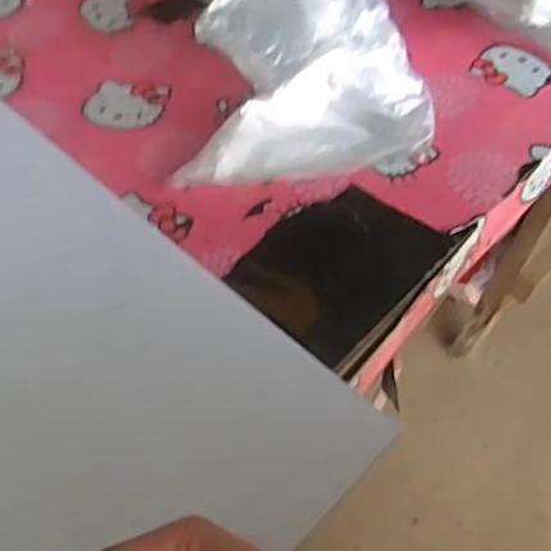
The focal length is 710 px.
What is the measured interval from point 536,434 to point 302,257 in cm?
103.6

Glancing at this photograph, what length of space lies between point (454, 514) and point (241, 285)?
0.974 m

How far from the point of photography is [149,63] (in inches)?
30.39

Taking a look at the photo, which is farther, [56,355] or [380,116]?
[380,116]

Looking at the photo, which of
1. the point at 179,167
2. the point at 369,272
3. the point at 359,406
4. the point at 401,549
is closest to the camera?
the point at 359,406

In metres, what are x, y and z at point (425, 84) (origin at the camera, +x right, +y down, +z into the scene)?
(0.155, -0.197, 0.726)

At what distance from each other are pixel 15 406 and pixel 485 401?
3.702ft

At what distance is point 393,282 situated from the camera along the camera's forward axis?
599 millimetres

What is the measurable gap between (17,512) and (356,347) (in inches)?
11.72

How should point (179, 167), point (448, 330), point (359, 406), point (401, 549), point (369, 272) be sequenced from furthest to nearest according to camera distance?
point (448, 330) → point (401, 549) → point (179, 167) → point (369, 272) → point (359, 406)

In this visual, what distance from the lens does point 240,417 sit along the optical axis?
58.7 cm

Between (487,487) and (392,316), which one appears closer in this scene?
(392,316)

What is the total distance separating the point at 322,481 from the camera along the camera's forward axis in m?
0.562

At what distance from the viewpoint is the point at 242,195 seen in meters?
0.651

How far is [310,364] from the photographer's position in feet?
1.805

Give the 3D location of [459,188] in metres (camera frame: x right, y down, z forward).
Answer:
(0.173, -0.082, 0.666)

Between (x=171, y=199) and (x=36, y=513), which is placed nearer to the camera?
(x=36, y=513)

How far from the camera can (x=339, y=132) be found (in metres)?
0.694

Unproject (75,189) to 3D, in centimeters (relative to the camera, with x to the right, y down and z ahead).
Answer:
(-18.4, -8.0, 65.9)

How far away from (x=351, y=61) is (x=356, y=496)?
2.999 ft

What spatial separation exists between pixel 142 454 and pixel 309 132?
0.334m

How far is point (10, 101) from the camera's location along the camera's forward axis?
72.8 centimetres

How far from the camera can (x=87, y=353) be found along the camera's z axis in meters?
0.625
